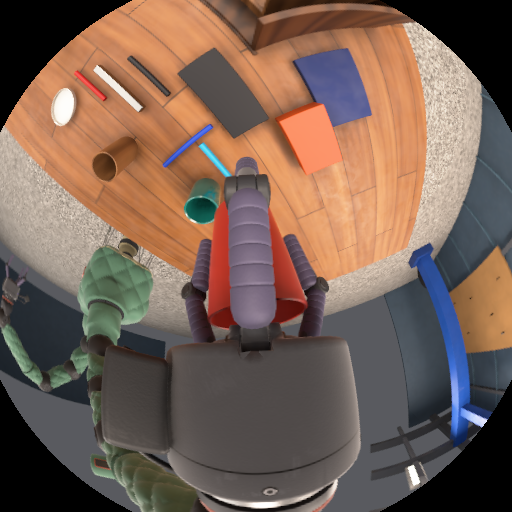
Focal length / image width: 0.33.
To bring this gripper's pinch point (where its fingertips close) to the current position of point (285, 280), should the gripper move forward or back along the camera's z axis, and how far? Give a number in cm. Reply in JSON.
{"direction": "back", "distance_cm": 3.8}

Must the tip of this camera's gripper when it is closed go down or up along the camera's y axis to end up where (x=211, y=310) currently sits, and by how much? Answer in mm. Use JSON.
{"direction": "down", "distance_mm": 54}

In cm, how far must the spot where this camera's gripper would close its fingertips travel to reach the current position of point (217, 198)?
24.2

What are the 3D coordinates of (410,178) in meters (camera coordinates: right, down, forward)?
(0.495, -0.248, 0.348)

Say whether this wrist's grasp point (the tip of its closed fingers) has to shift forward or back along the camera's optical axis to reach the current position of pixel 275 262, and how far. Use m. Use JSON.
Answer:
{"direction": "back", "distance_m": 0.032}

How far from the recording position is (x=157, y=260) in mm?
1926

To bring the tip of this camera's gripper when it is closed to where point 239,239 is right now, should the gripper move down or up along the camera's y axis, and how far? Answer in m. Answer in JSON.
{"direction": "down", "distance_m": 0.019}

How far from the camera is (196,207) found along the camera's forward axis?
0.38 m

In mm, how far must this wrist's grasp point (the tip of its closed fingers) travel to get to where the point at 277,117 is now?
275

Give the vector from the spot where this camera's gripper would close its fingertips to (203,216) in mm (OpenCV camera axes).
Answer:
(-117, -68, 245)

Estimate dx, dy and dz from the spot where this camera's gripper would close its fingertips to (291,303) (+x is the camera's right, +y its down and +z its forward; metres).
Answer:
(0.032, 0.060, -0.004)

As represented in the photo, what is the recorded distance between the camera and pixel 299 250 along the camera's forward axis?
132mm

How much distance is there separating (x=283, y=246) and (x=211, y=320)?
70mm

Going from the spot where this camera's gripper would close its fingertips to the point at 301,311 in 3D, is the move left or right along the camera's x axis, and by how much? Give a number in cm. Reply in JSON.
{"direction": "right", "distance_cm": 3.7}

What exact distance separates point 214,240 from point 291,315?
3.22 inches

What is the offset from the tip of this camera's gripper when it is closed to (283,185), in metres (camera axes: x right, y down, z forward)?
(0.072, -0.151, 0.264)

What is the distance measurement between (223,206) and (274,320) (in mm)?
104

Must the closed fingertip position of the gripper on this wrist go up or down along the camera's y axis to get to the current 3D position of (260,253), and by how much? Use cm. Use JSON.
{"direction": "down", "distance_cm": 2.3}

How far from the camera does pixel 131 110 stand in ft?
0.62

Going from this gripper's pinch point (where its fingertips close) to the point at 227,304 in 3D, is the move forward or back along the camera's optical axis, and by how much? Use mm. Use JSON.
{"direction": "back", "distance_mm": 47}
